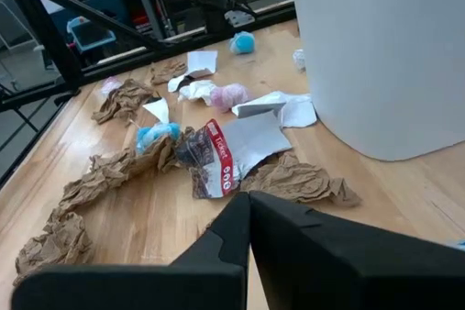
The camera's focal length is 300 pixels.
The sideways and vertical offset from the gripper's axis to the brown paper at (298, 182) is 58 millimetres right and 59 millimetres down.
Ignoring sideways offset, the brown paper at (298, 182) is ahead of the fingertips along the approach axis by 136 millimetres.
